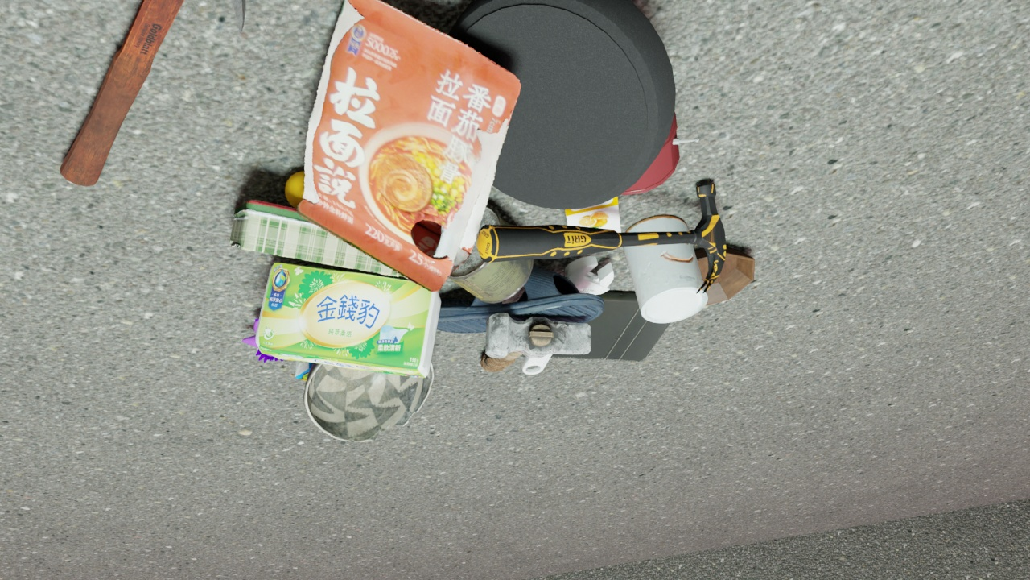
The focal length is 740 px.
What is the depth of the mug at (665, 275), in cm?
89.3
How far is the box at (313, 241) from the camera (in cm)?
77.8
